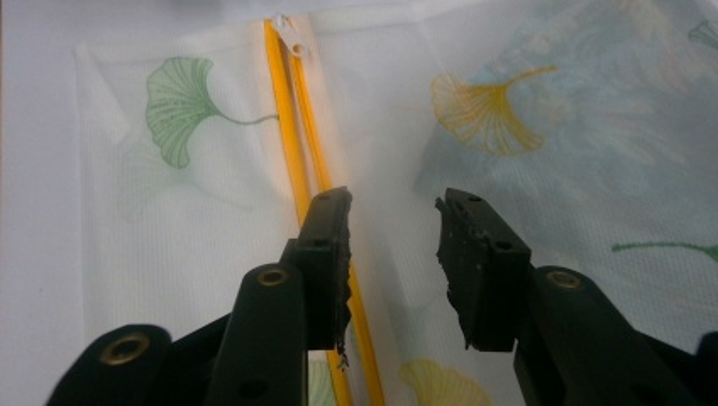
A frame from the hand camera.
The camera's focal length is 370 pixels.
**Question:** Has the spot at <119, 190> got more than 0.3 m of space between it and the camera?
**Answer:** No.

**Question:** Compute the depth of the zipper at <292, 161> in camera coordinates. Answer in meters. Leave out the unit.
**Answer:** 0.158

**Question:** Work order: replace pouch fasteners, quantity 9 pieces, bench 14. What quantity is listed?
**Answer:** The listed quantity is 9 pieces.

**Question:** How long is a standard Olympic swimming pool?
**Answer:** A standard Olympic swimming pool is 50 metres long.

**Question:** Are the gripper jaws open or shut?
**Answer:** The gripper jaws are open, with a gap between them.

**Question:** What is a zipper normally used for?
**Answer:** Opening and closing fabric items

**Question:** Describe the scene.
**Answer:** A pale, slightly see-through fabric item printed with green and yellow fan-shaped leaves lies on a light surface. A yellow-orange zipper with a white slider runs down it. Two black gripper jaws reach in from the bottom of the view.

